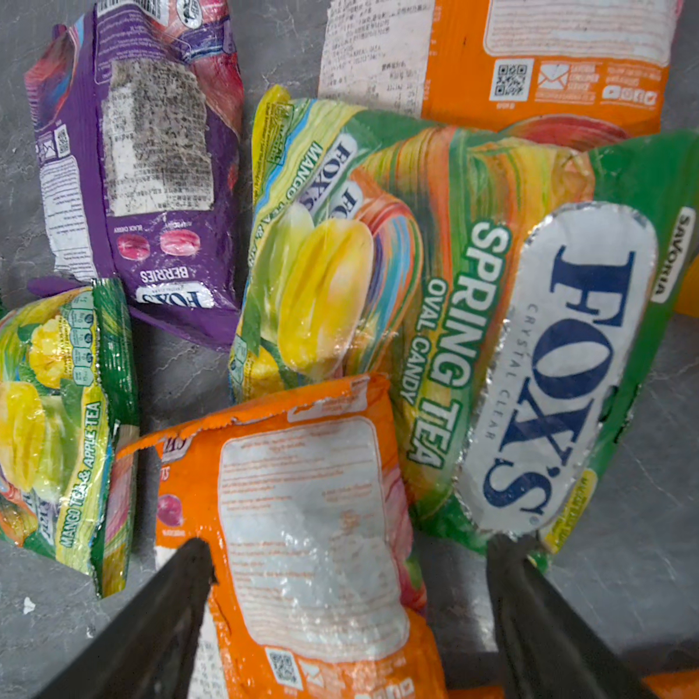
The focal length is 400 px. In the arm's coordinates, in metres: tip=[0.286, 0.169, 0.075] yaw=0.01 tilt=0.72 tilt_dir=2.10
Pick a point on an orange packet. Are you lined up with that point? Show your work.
Orange packet: pixel (281, 484)
Going straight down, the gripper lands at: (363, 538)
Error right in the picture ≈ -0.026 m
Error up in the picture ≈ 0.012 m
Picture right, in the arm's axes = (cos(yaw), sin(yaw)) = (cos(0.01), sin(0.01)) = (1.000, 0.010)
Picture up, in the arm's axes = (-sin(yaw), cos(yaw)) = (-0.010, 1.000)
Move = error right * picture right + error up * picture up = -0.026 * (1.000, 0.010) + 0.012 * (-0.010, 1.000) = (-0.026, 0.012) m
New position = tip + move = (0.286, 0.169) + (-0.026, 0.012) = (0.260, 0.181) m
Distance to move = sqrt((-0.026)^2 + 0.012^2) = 0.029 m
Lined up (within 0.02 m)? 0.029 >= 0.02, so no
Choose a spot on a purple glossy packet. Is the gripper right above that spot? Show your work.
Purple glossy packet: pixel (133, 83)
Going straight down, the gripper lands at: (363, 538)
Error right in the picture ≈ -0.099 m
Error up in the picture ≈ 0.158 m
Picture right, in the arm's axes = (cos(yaw), sin(yaw)) = (cos(0.01), sin(0.01)) = (1.000, 0.010)
Picture up, in the arm's axes = (-sin(yaw), cos(yaw)) = (-0.010, 1.000)
Move = error right * picture right + error up * picture up = -0.099 * (1.000, 0.010) + 0.158 * (-0.010, 1.000) = (-0.101, 0.157) m
New position = tip + move = (0.286, 0.169) + (-0.101, 0.157) = (0.185, 0.326) m
Distance to move = sqrt((-0.101)^2 + 0.157^2) = 0.187 m
Lined up (within 0.02 m)? 0.187 >= 0.02, so no
